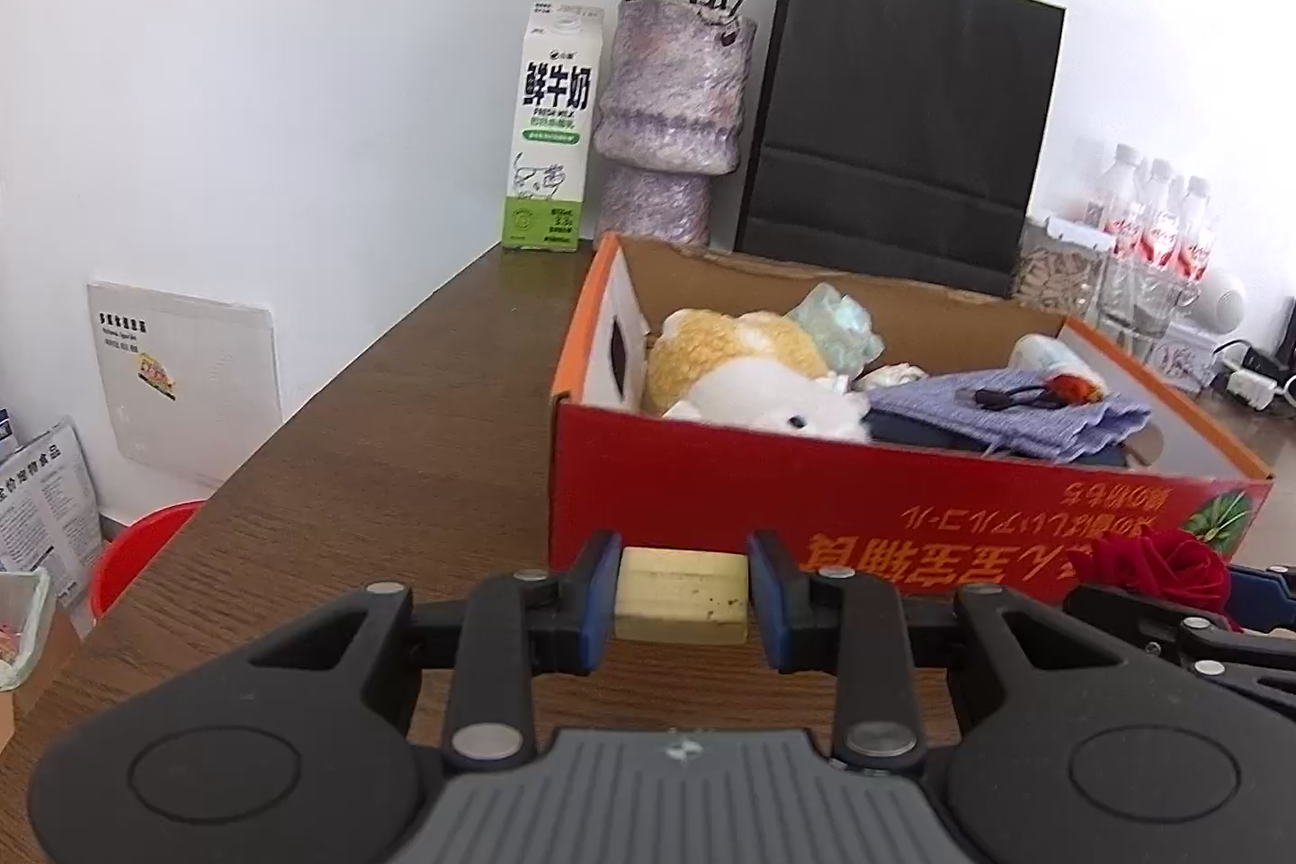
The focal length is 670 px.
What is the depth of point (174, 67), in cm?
62.4
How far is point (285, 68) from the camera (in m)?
0.631
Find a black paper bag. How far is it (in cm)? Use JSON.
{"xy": [908, 84], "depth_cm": 52.7}
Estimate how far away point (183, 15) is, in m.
0.594
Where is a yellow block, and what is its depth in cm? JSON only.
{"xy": [674, 595], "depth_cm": 12.8}
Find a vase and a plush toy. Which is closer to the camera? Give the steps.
Vase: at (674, 96), depth ~ 52.5 cm
Plush toy: at (699, 340), depth ~ 30.3 cm
Compare the depths: 30.3 < 52.5
Closer: plush toy
